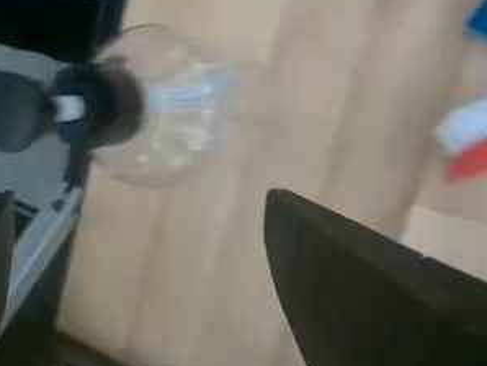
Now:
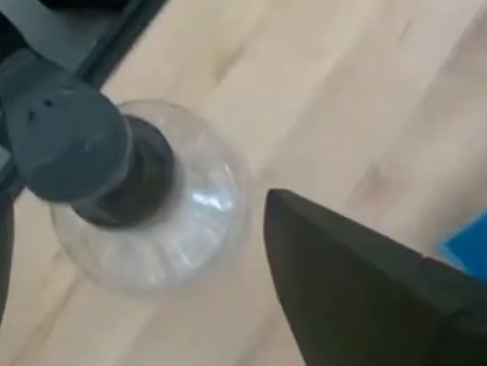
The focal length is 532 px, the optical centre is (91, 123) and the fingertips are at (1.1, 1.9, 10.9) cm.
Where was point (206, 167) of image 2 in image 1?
[175, 72]
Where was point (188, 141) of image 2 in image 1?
[166, 54]
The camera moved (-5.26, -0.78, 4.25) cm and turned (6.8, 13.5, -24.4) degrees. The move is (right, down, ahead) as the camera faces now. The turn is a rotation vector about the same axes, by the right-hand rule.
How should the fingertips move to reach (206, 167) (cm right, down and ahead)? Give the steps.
Same point in image 1: (175, 72)
Lens distortion: small
Corrected for the turn = (175, 72) rotated by (-6.8, -13.5, 24.4) degrees = (53, 146)
Parallax in x = 53 − 206 = -153 px
Pixels from centre = 53 − 91 = -38 px
Depth = (focal length × move right − pixels from centre × move ahead) ÷ parallax = (532 × (-5.26) − (-38) × 4.25) ÷ (-153) = (-2798.32 − (-161.5)) ÷ (-153) = -2636.82 ÷ (-153) = 17.2 cm
Right of the camera = (x − centre x) × depth ÷ focal length = (206 − 91) × 17.2 ÷ 532 = 3.7 cm
Down from the camera = (y − centre y) × depth ÷ focal length = (167 − 123) × 17.2 ÷ 532 = 1.4 cm
From the fingertips = (right, down, depth) − fingertips = (3.7, 1.4, 17.2) − (1.1, 1.9, 10.9) = (2.6, -0.5, 6.3) cm
Between the fingers? no
